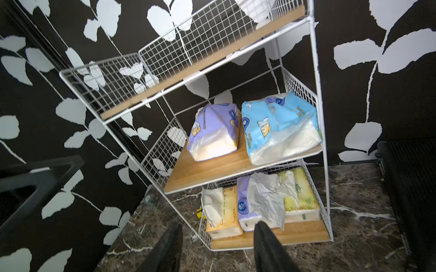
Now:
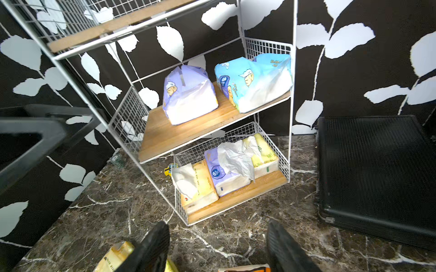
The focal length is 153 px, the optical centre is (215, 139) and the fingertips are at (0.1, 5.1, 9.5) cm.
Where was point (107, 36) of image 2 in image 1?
[147, 100]
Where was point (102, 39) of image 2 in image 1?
[142, 103]
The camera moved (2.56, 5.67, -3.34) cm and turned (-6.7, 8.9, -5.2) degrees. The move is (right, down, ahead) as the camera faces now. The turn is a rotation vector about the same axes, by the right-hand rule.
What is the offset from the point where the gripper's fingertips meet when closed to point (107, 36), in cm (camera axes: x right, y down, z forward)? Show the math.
In image 1: (147, 100)
Lens distortion: small, but non-square pixels can throw off triangulation
Depth by eye: about 19.0 cm
Right of the camera: about -13.5 cm
Down from the camera: about -12.0 cm
From the fingertips = (right, down, depth) - fingertips = (-13.5, -12.0, 19.0) - (0.1, 5.1, 9.5) = (-13.6, -17.1, 9.5) cm
Between the fingers? no
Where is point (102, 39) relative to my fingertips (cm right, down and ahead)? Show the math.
In image 1: (142, 103)
Lens distortion: small, but non-square pixels can throw off triangulation
Depth by eye: about 19.0 cm
Right of the camera: about -14.2 cm
Down from the camera: about -11.7 cm
From the fingertips = (right, down, depth) - fingertips = (-14.2, -11.7, 19.0) - (0.1, 5.1, 9.5) = (-14.3, -16.8, 9.5) cm
Between the fingers? no
